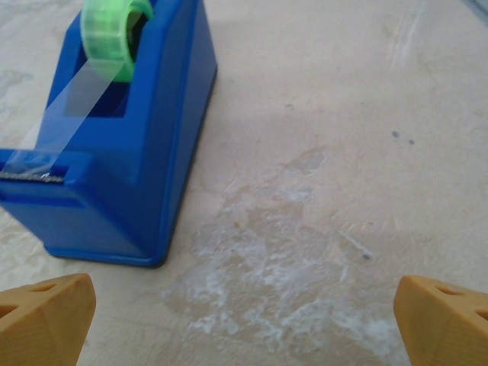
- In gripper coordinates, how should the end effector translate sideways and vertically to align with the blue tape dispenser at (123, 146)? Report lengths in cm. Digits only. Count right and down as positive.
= [-5.0, -3.0]
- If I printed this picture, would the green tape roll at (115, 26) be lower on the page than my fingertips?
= no
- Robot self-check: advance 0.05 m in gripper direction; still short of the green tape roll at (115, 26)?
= yes
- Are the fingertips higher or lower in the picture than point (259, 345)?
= higher
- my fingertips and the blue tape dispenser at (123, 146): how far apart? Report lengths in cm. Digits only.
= 7.6
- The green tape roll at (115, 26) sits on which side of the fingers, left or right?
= left
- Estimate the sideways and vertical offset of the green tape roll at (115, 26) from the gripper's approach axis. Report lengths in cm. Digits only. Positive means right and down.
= [-5.7, -7.4]
